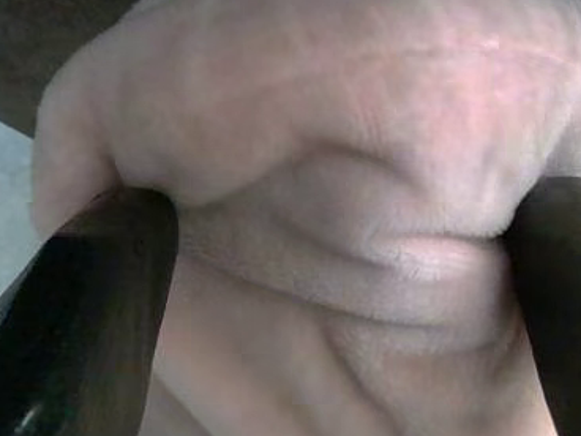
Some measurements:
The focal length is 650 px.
The distance between the camera and the spot at pixel (221,204) comes out to 9.2 centimeters.
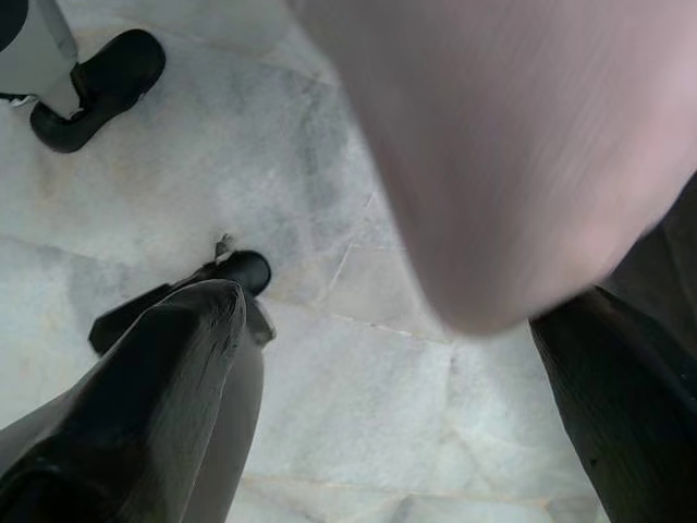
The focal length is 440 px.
The distance between the camera and the spot at pixel (371,323) comes out to 63.7 centimeters.
